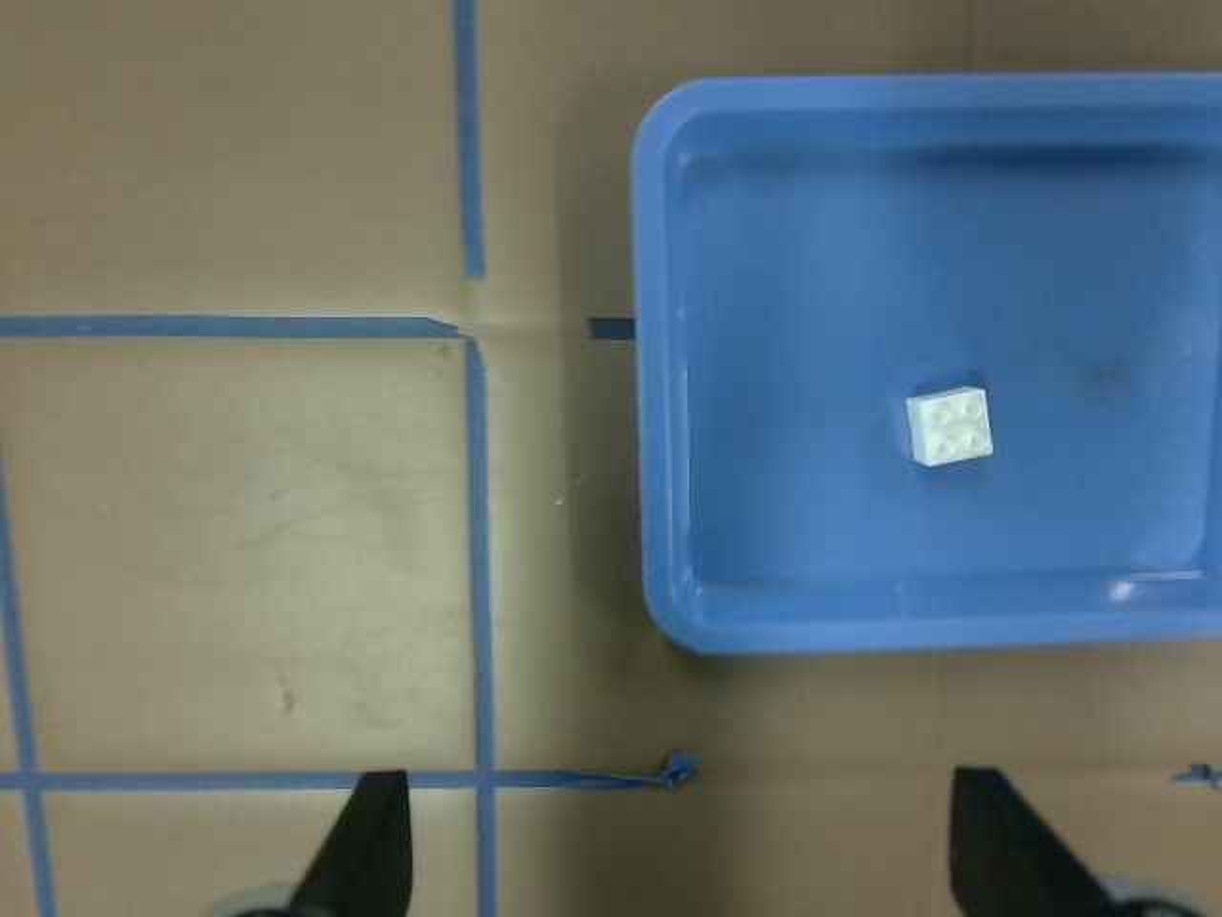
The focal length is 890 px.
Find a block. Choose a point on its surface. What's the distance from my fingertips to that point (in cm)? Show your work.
Where the fingertips would meet: at (684, 779), depth ≈ 16.0 cm
Block: at (948, 421), depth ≈ 42.6 cm
Ahead = object depth − fingertip depth = 42.6 − 16.0 = 26.6 cm
Right of the fingertips ≈ 14.7 cm
Down from the fingertips ≈ -7.7 cm
Distance = √(ahead² + right² + down²) = √(26.6² + 14.7² + (-7.7)²) = 31.4 cm
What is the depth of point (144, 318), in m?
0.431
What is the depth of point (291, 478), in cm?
44.6
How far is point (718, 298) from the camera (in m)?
0.434
